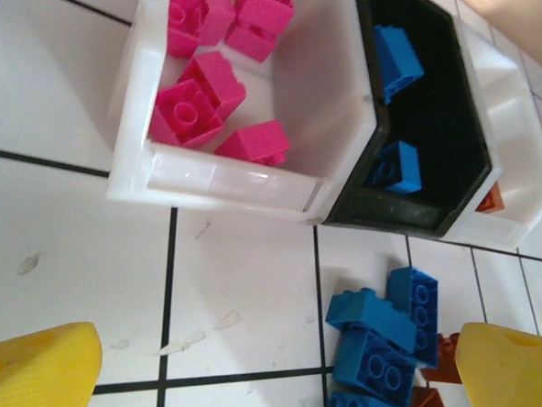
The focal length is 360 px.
- Let me know the depth of the black tray located at (384,215).
- It's about 240 mm away.
- Is the white tray located at (219,180) nearer to the camera than the surface at (230,115), or the other way round?
- That would be the white tray located at (219,180).
- The surface at (241,71): less than 100 mm from camera? Write 1 for yes and 0 for no.
- 0
- Give the depth of the surface at (89,218) relative to the camera.
- Estimated at 174 mm.
- Give the depth of the surface at (195,337) relative to the camera.
- Looks like 184 mm.
